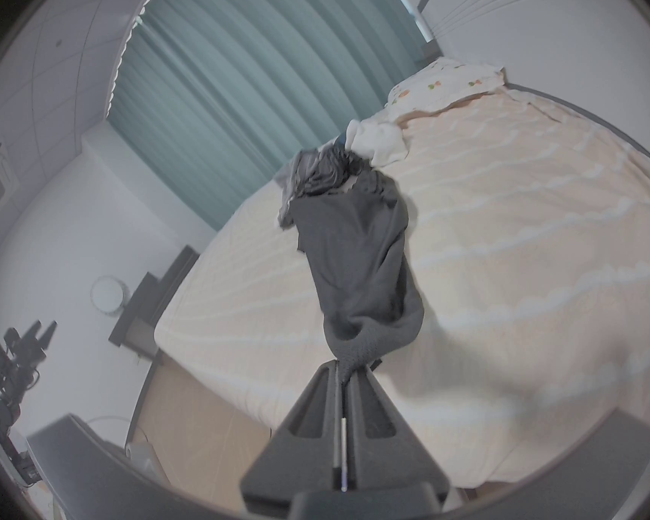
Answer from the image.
nearest to cam (the surface at x=249, y=379|the surface at x=213, y=196) ... surface at x=249, y=379
camera range to the surface at x=201, y=226 (m) ... 2.8
the surface at x=162, y=308 range from camera (m) ... 2.1
the surface at x=193, y=358 depth (m) ... 0.5
the surface at x=162, y=308 to the surface at x=201, y=257 dist (m) ... 1.5
